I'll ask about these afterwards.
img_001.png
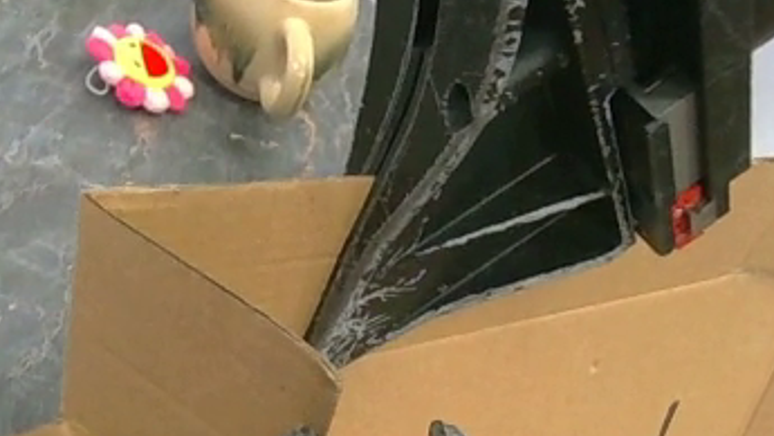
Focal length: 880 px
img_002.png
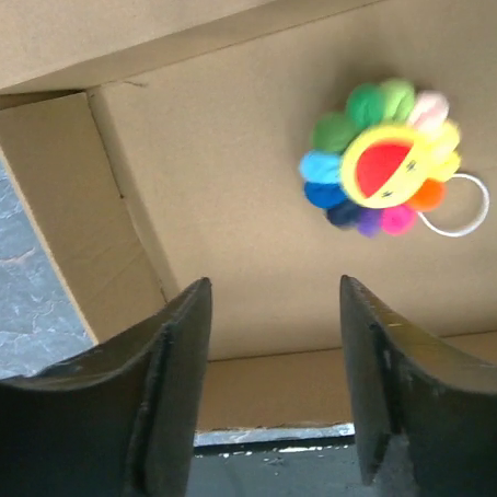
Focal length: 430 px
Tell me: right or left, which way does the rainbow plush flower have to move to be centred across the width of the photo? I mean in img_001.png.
Right
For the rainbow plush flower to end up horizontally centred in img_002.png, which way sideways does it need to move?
Left
